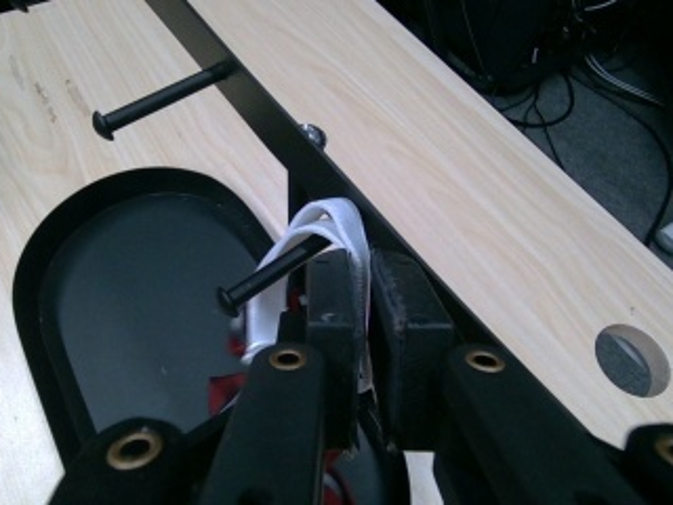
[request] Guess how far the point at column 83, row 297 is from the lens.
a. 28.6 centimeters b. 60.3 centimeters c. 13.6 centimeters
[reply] a.
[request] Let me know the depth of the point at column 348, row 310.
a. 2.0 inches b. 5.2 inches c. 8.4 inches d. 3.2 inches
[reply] d.
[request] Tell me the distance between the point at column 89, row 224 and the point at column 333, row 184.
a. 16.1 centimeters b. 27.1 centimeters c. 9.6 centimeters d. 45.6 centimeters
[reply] b.
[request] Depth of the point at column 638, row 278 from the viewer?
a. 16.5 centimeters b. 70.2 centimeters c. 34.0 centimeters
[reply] c.
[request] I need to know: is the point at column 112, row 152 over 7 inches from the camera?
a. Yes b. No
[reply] a.
